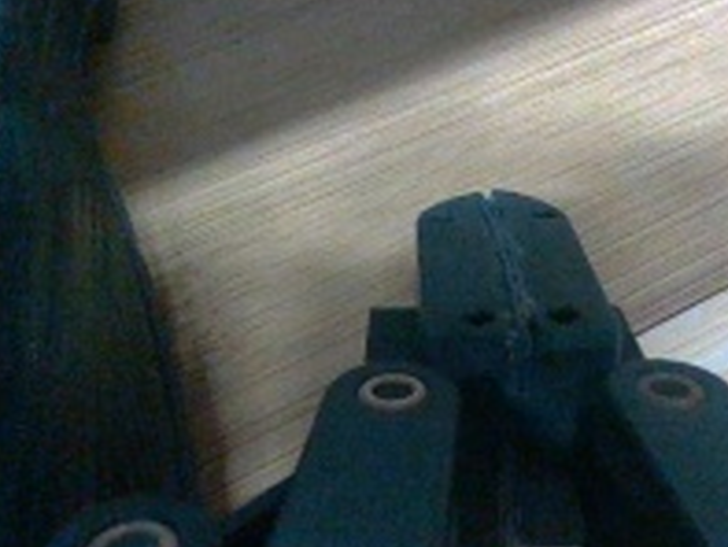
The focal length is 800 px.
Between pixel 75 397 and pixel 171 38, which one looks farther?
pixel 171 38

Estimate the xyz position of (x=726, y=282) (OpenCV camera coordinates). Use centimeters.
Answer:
(5.2, 0.1, 11.1)

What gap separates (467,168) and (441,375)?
0.061 meters

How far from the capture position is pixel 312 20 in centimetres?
14.4

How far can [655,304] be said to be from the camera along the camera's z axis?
0.110m

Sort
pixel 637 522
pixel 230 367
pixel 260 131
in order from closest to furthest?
pixel 637 522, pixel 230 367, pixel 260 131

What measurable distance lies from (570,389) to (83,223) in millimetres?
59

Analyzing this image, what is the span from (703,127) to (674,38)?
2.0cm

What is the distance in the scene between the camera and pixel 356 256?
0.388 ft

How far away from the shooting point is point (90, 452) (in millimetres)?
79

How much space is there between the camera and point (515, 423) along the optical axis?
74mm

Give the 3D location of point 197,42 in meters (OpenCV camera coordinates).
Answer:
(-0.030, -0.042, 0.144)

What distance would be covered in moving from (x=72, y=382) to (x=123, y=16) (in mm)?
91

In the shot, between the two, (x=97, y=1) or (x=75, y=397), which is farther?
(x=97, y=1)

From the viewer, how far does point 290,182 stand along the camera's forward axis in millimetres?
126

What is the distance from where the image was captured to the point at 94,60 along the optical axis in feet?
0.468

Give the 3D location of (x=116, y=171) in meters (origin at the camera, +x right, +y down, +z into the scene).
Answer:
(-0.039, -0.016, 0.130)

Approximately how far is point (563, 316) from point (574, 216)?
0.156ft

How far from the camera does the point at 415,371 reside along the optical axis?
0.071 meters

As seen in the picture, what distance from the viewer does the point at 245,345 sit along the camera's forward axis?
0.113m

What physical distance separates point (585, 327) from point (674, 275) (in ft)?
0.155

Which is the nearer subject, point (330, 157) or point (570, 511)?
point (570, 511)

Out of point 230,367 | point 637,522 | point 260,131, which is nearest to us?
point 637,522
